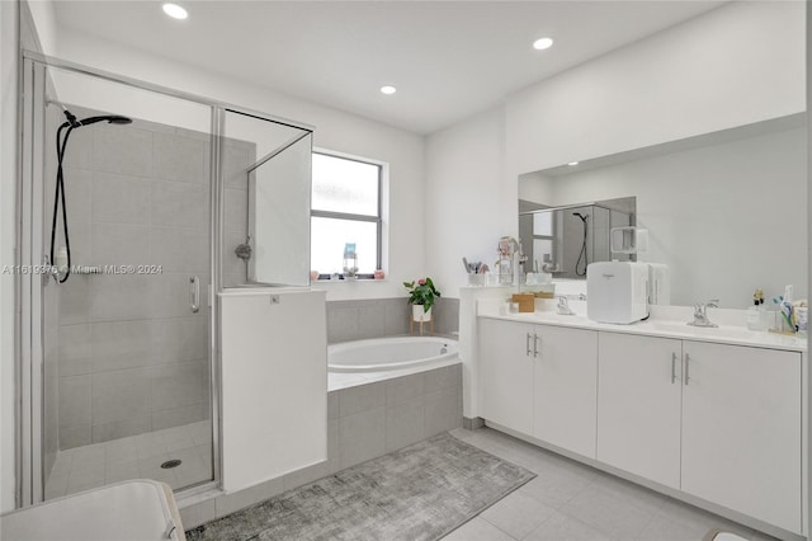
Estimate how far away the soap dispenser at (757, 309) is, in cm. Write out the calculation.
Endpoints: (757, 288), (762, 330)
Real span: about 22.5 cm
Span in the image = sqrt((762 - 757)^2 + (330 - 288)^2) = 42 px
Focal length: about 390 px
Distance from the camera = focal length * real span / span in the image = 390 * 22.5 / 42 = 208.9 cm
